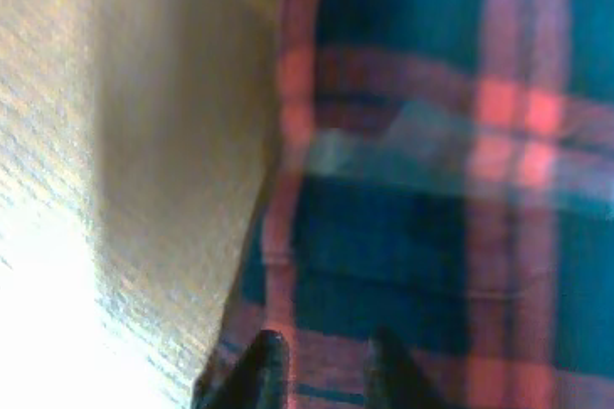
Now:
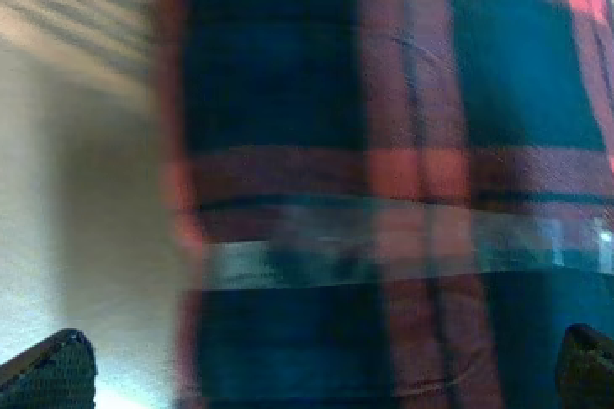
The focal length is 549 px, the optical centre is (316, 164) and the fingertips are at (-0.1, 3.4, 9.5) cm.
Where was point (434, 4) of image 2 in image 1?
out of view
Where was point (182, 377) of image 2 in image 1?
[275, 244]
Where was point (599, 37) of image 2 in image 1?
out of view
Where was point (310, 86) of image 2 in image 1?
[438, 9]
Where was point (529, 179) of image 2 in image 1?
[608, 137]
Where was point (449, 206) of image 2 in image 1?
[538, 144]
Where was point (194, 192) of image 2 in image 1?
[312, 79]
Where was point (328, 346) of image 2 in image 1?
[416, 242]
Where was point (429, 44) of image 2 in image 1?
out of view
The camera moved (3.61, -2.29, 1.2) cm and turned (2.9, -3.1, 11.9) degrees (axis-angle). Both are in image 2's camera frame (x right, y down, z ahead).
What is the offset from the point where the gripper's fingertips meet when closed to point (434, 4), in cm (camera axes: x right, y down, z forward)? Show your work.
In image 1: out of view, so can't triangulate
Depth by eye ≈ 16.4 cm
Right of the camera = (x − centre x) × depth ÷ focal length = (434 − 316) × 16.4 ÷ 549 = 3.5 cm
Down from the camera = (y − centre y) × depth ÷ focal length = (4 − 164) × 16.4 ÷ 549 = -4.8 cm
From the fingertips = (right, down, depth) − fingertips = (3.5, -4.8, 16.4) − (-0.1, 3.4, 9.5) = (3.6, -8.2, 6.9) cm
Is that point where the fingertips would close? no
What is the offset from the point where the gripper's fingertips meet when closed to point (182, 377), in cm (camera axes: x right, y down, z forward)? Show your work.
In image 1: (275, 244)
Lens distortion: small
With the camera's turn undone = (275, 244) rotated by (-2.9, 3.1, -11.9) degrees = (325, 276)
Disparity in x = 325 − 182 = 143 px
Pixels from centre = 325 − 316 = 9 px
Depth = (focal length × move right − pixels from centre × move ahead) ÷ disparity = (549 × 3.61 − 9 × 1.2) ÷ 143 = (1981.89 − 10.8) ÷ 143 = 1971.09 ÷ 143 = 13.8 cm
Right of the camera = (x − centre x) × depth ÷ focal length = (182 − 316) × 13.8 ÷ 549 = -3.4 cm
Down from the camera = (y − centre y) × depth ÷ focal length = (377 − 164) × 13.8 ÷ 549 = 5.4 cm
From the fingertips = (right, down, depth) − fingertips = (-3.4, 5.4, 13.8) − (-0.1, 3.4, 9.5) = (-3.3, 2.0, 4.3) cm
Is that point where the fingertips would close? no
